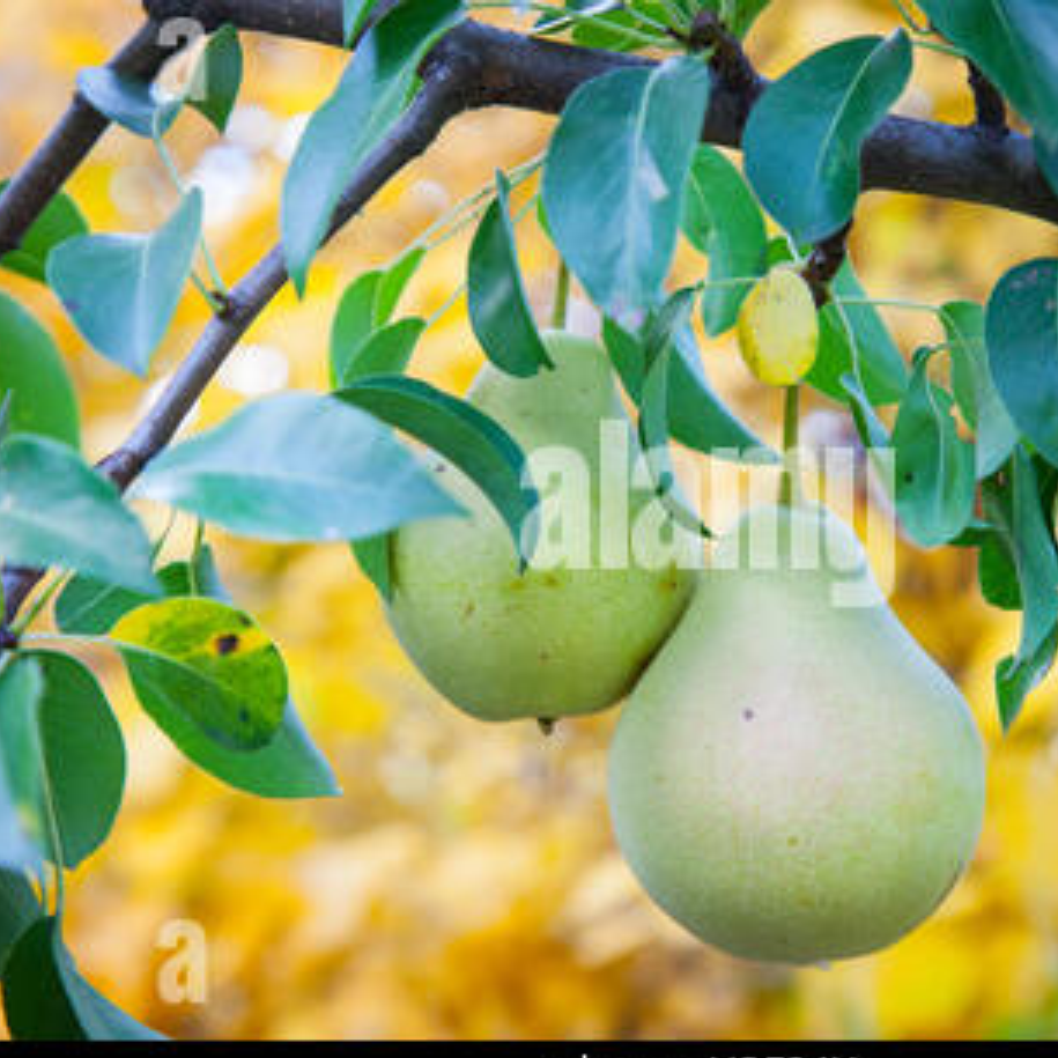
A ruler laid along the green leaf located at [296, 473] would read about 5.7 cm.
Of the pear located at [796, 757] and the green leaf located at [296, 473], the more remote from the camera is the pear.
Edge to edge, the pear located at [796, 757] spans 8.9 cm.
